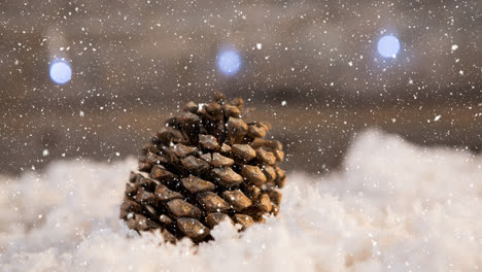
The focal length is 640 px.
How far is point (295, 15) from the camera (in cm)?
33.4
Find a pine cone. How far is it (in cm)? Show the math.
Location: (205, 173)
Edge pixels: (121, 216), (275, 140)
Size in the image = √((275 − 121)² + (216 − 140)²) = 172 px
Real size ≈ 7.2 cm
Depth = focal length × real size / size in the image = 640 × 7.2 / 172 = 26.8 cm
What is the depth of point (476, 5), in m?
0.335
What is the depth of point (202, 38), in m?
0.340
